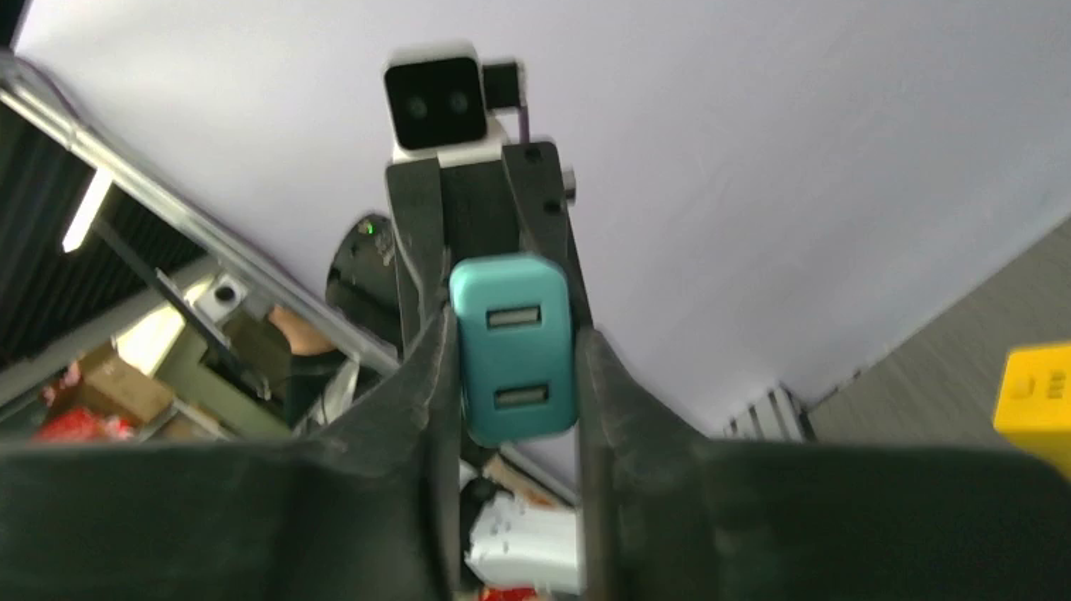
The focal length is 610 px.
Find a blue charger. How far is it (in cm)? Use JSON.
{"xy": [511, 307], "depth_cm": 13.5}
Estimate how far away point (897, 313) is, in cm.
66.8
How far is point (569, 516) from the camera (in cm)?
50.6
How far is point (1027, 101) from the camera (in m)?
0.570
